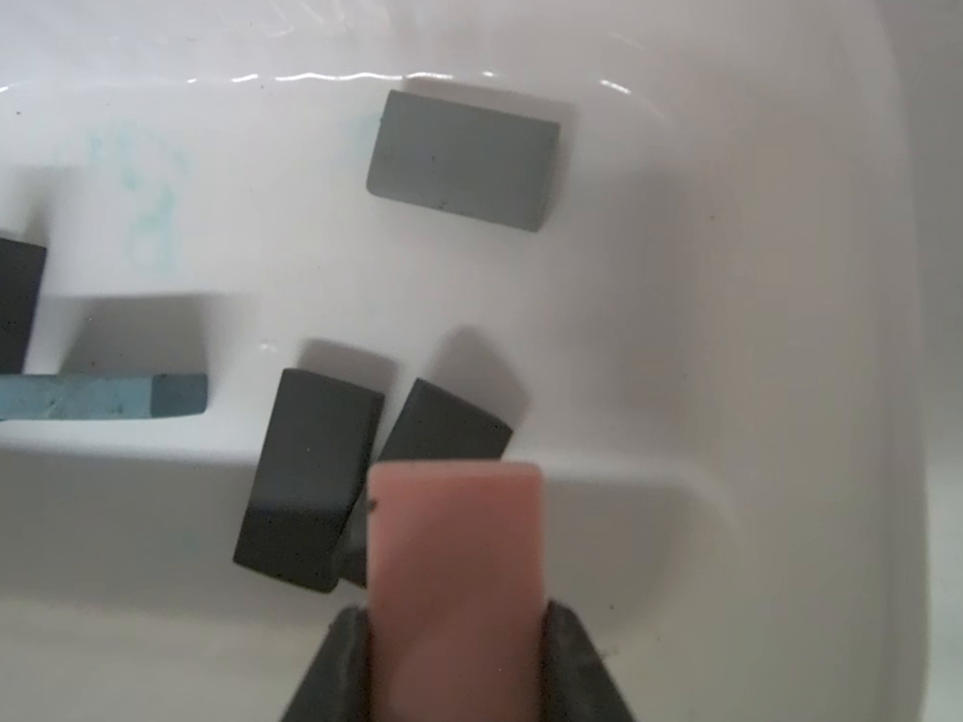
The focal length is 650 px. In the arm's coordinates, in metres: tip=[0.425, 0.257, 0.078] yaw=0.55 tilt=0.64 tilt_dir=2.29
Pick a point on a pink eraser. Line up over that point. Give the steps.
Pink eraser: at (453, 549)
Spot straight below the gripper: (452, 643)
Offset right in the picture ≈ 0.002 m
Offset up in the picture ≈ 0.014 m
Picture right, in the arm's axes = (cos(yaw), sin(yaw)) = (cos(0.55), sin(0.55)) = (0.853, 0.523)
Picture up, in the arm's axes = (-sin(yaw), cos(yaw)) = (-0.523, 0.853)
Move = offset right · picture right + offset up · picture up = 0.002 · (0.853, 0.523) + 0.014 · (-0.523, 0.853) = (-0.006, 0.013) m
Target = tip + move = (0.425, 0.257) + (-0.006, 0.013) = (0.419, 0.270) m
Distance to move = √((-0.006)² + 0.013²) = 0.014 m
Lined up before the move (within 0.02 m)? 0.014 < 0.02, so yes
